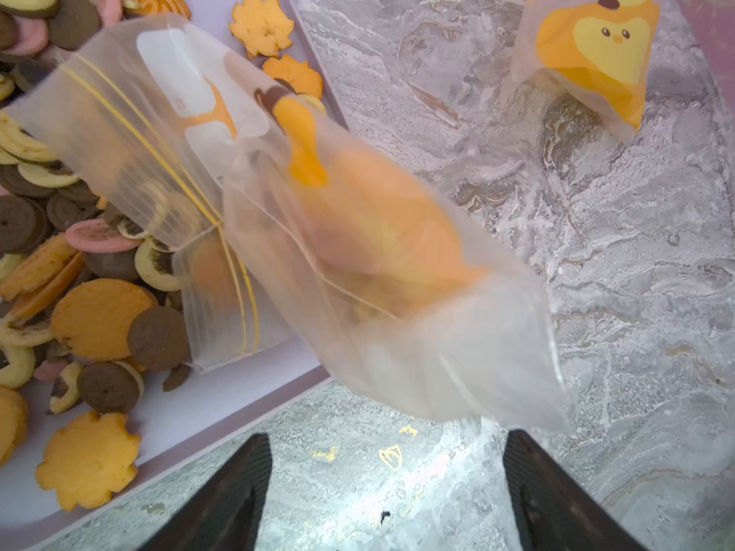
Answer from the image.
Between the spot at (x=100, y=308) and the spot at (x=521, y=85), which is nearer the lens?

It looks like the spot at (x=100, y=308) is nearer.

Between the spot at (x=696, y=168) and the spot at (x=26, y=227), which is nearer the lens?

It looks like the spot at (x=26, y=227) is nearer.

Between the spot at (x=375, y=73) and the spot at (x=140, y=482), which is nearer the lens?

It looks like the spot at (x=140, y=482) is nearer.

